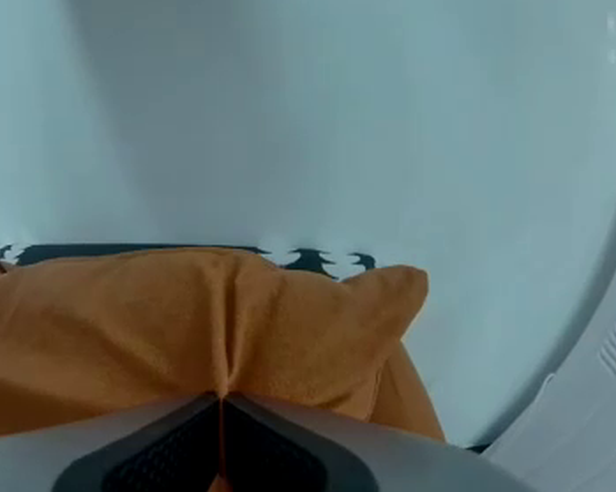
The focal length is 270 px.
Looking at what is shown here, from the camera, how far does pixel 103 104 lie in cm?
20.3

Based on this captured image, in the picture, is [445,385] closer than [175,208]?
No

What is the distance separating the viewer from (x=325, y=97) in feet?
0.764

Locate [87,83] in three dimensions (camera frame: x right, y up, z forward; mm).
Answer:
(-214, 178, 190)

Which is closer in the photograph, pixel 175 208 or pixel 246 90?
pixel 246 90

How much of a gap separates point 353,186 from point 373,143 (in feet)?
0.145

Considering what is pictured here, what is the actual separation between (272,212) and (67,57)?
0.284 m

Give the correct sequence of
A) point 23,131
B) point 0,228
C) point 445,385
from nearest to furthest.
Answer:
point 23,131, point 0,228, point 445,385

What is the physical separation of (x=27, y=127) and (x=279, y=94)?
1.000ft

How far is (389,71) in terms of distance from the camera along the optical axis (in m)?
0.228

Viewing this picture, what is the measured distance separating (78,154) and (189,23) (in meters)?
0.186

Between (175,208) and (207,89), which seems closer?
(207,89)

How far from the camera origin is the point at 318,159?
25.6 cm

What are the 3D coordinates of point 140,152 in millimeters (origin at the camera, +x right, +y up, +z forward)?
(-167, 101, 231)

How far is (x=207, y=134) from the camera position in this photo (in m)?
0.234

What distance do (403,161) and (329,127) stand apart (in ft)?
0.261

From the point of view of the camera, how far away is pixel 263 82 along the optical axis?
0.724 feet

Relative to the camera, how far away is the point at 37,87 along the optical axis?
0.176 meters

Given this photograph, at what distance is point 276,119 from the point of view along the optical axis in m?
0.236

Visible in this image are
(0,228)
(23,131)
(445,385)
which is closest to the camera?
(23,131)

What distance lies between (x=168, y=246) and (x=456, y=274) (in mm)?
343

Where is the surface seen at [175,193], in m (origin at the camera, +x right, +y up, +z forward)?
(-0.136, 0.058, 0.254)

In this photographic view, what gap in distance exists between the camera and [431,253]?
30.9cm
